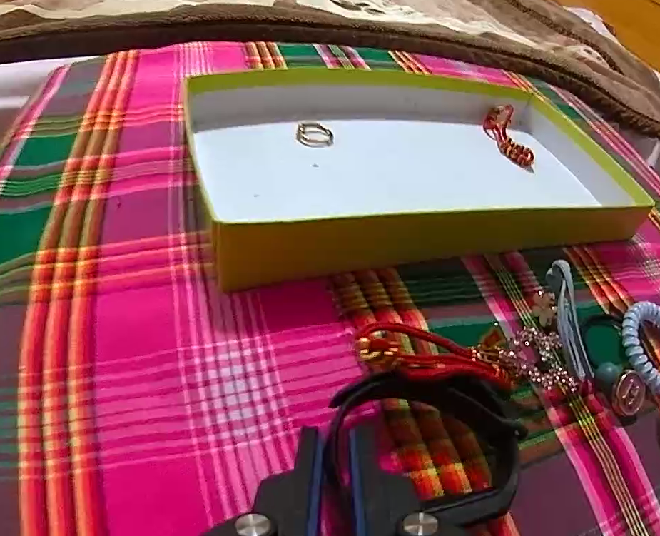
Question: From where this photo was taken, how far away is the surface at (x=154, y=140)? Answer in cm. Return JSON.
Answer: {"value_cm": 24.1}

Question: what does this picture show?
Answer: a gripper working over a plaid cloth with some bracelets and bands next to a shallow open box that has a couple of trinkets in it.

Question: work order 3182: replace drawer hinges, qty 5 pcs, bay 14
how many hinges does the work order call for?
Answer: it calls for 5 pcs.

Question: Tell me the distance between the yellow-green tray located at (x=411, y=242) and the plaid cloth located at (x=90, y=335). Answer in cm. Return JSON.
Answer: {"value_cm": 13.4}

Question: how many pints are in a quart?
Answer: there are 2 pints in a quart.

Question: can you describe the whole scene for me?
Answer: a shallow yellow-green box with a white inside sits on a bright pink, green and orange plaid cloth, holding a gold-colored ring-like piece and a red corded trinket. more bracelets and hair-tie-like bands lie on the cloth in front of it, and a black gripper at the bottom is by a black band. a brown patterned blanket runs along the back.

